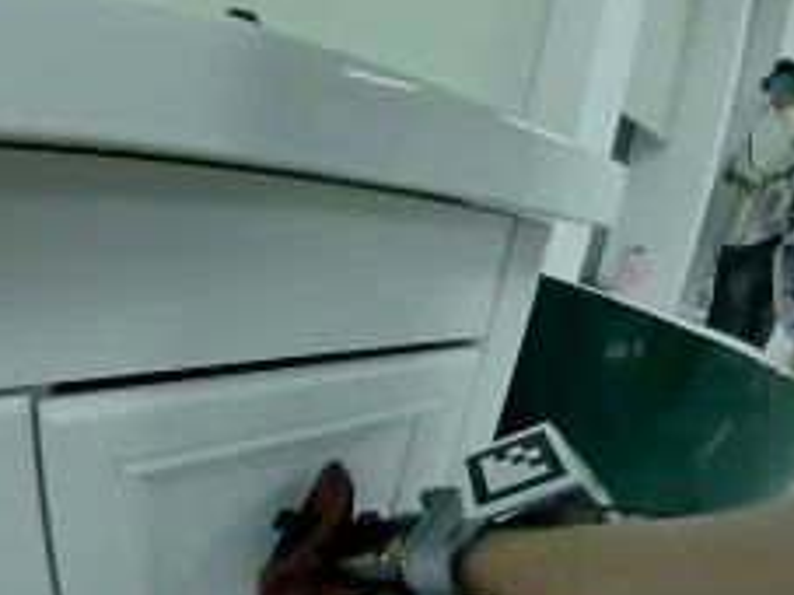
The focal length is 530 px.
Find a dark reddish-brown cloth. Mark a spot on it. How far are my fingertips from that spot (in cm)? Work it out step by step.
Where the fingertips would meet: at (423, 593), depth: about 11.0 cm
Dark reddish-brown cloth: at (327, 526), depth: about 30.9 cm
Forward = object depth - fingertip depth = 30.9 - 11.0 = 19.9 cm
Right of the fingertips: about -4.5 cm
Down from the fingertips: about 5.3 cm
Straight-line distance = sqrt(forward^2 + right^2 + down^2) = sqrt(19.9^2 + (-4.5)^2 + 5.3^2) = 21.1 cm
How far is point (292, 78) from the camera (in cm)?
17.5
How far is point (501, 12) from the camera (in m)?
1.091
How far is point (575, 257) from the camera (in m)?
1.373
